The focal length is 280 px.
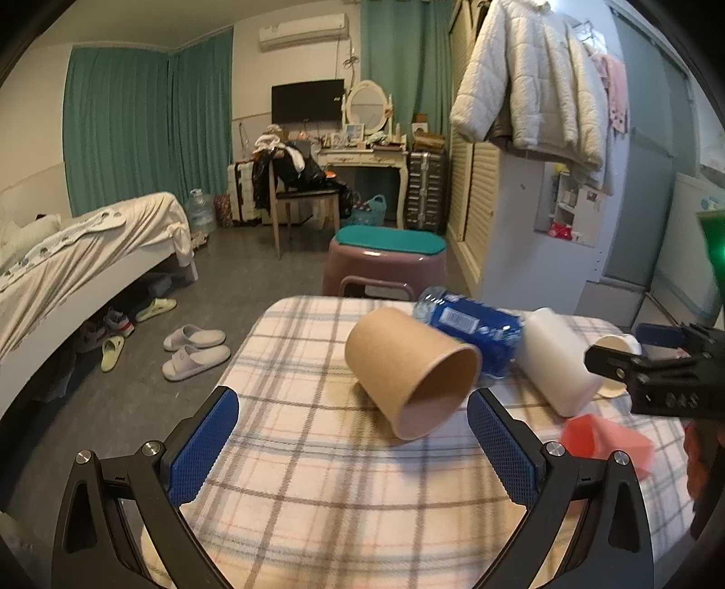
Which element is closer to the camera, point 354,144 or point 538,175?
point 538,175

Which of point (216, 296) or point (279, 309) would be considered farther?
point (216, 296)

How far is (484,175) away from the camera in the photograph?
1.296m

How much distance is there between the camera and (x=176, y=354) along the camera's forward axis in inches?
36.18

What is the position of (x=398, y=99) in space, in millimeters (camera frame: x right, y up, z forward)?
(415, 1879, 1952)

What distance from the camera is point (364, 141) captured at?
2057 mm

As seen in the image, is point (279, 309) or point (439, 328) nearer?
point (439, 328)

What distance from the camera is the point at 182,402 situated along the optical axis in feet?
2.654

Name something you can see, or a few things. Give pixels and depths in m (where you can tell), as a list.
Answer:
- plain white cup [554, 360]: 0.206 m
- blurred pink cup [604, 441]
- brown paper cup [410, 369]: 0.177 m
- bed [68, 272]
- plaid-covered table [316, 476]: 0.181 m
- blue bottle [471, 328]: 0.243 m

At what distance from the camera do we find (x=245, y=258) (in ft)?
6.132

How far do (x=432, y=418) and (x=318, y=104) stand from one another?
2.767m

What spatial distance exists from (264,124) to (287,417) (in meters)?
2.983

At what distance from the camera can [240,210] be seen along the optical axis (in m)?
2.465

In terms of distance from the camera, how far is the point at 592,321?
33.8 cm

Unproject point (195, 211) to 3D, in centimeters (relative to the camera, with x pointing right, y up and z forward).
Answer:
(-150.3, 94.8, 225.8)

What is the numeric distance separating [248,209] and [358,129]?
1.283m

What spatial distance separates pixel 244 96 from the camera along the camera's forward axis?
2145 millimetres

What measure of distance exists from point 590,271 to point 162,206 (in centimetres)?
225.5
